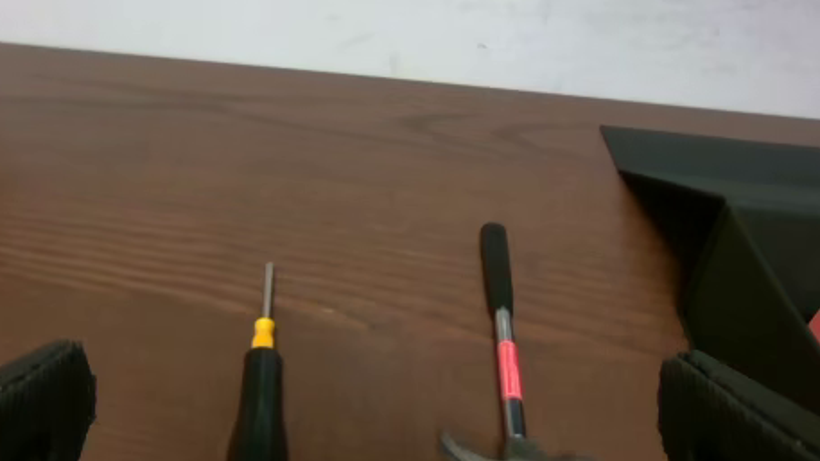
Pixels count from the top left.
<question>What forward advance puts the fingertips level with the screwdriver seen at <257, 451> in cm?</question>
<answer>9.5</answer>
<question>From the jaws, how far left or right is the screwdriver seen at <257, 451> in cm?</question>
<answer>left 5.0</answer>
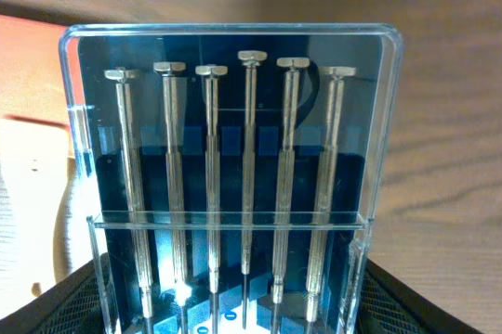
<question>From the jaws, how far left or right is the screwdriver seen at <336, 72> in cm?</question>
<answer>right 2.4</answer>
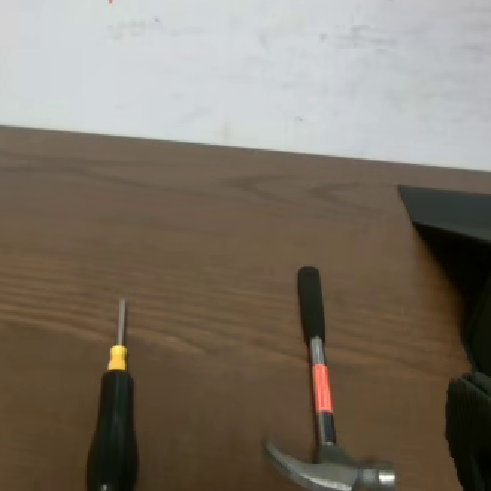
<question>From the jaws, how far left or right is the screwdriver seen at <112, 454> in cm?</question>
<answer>left 5.0</answer>
